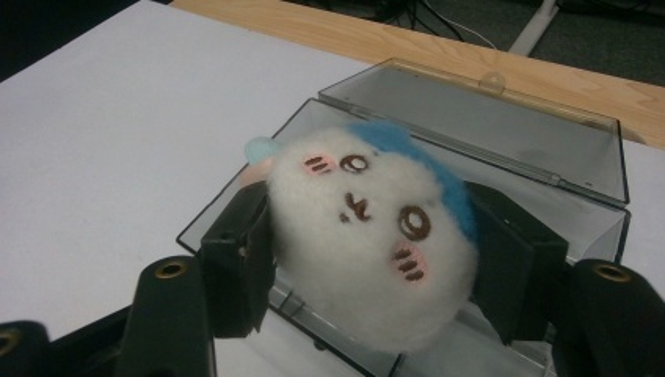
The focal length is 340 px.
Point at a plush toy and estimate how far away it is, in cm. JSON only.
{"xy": [370, 209], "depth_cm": 7.1}
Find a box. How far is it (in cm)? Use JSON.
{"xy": [524, 145], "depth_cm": 23.8}
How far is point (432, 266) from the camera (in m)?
0.073
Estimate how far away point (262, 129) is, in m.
0.281
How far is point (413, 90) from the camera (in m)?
0.285
